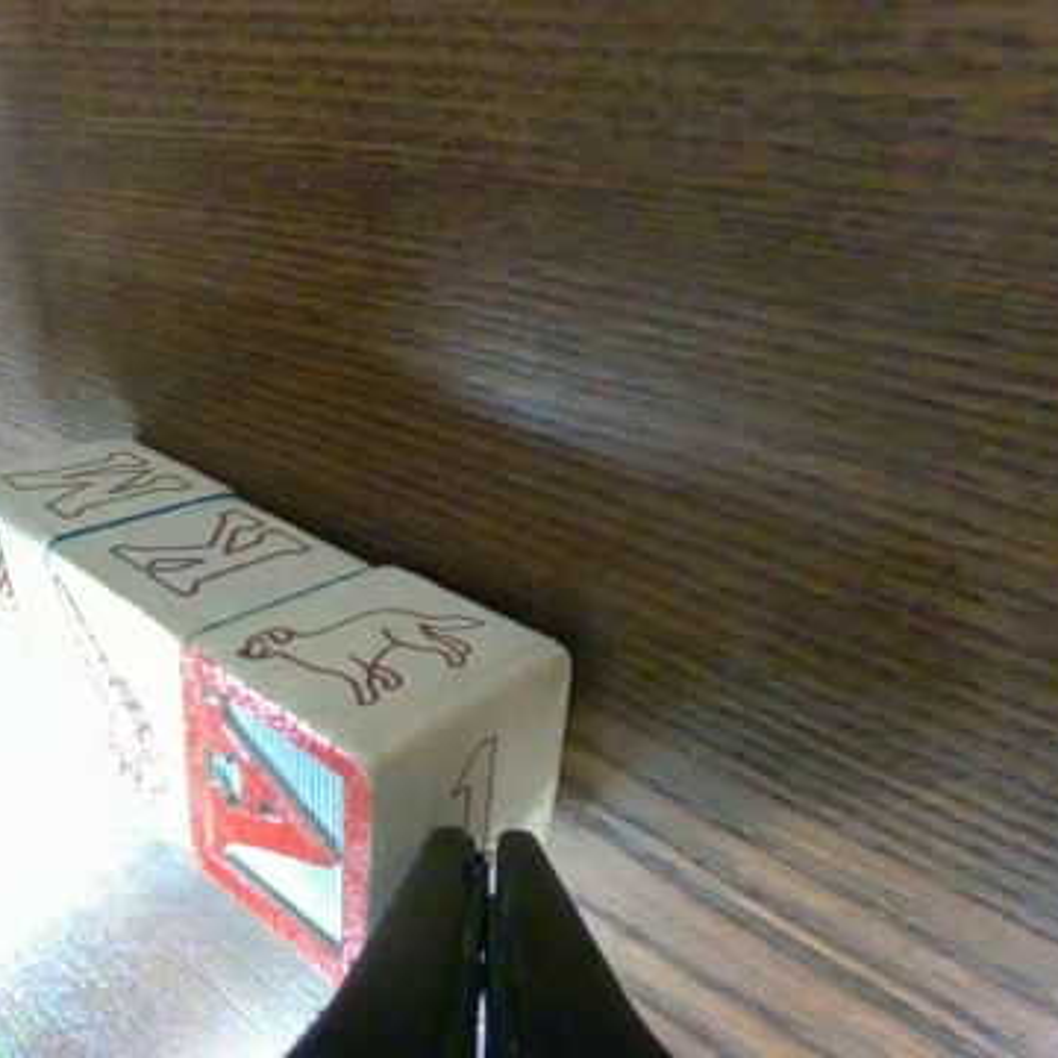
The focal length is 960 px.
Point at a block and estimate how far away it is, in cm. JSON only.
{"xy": [377, 695], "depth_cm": 9.4}
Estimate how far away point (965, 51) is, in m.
0.072
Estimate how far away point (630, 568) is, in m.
0.102
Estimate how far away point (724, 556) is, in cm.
9.5
